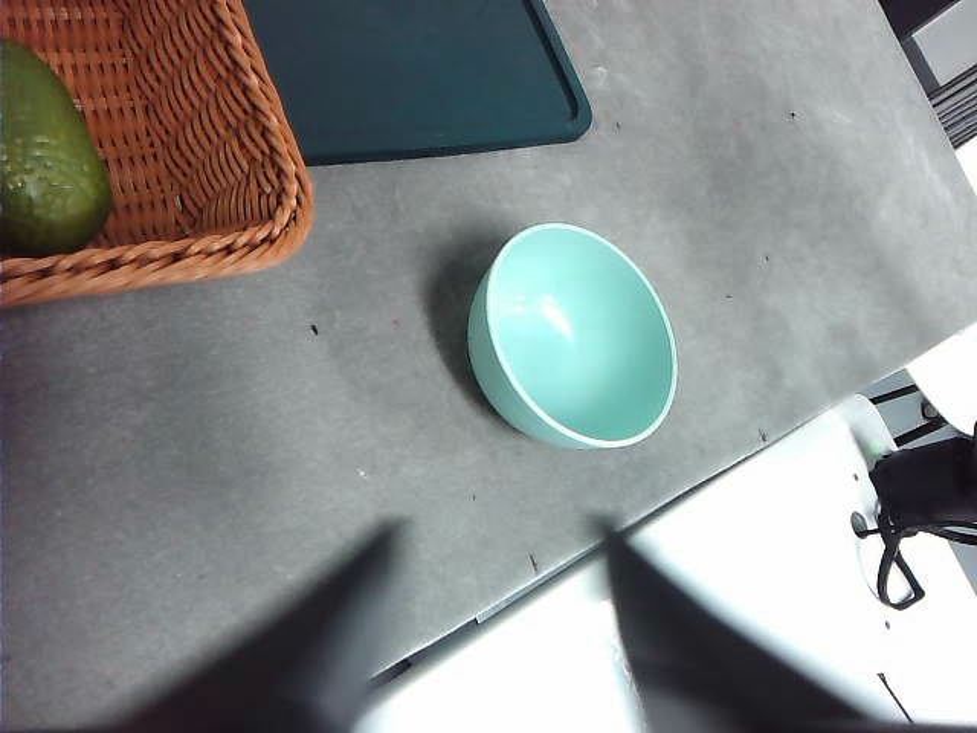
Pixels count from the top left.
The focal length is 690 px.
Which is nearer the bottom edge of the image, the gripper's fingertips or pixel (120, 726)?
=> pixel (120, 726)
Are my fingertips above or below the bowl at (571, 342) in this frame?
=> below
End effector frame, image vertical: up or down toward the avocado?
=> up
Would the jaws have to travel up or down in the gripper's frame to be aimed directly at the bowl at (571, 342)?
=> down
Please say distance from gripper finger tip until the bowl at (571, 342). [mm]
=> 293 mm
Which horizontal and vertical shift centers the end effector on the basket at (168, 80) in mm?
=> 146 mm left; 82 mm up
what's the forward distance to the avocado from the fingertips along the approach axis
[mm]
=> 133 mm
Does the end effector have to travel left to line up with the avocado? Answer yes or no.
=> yes
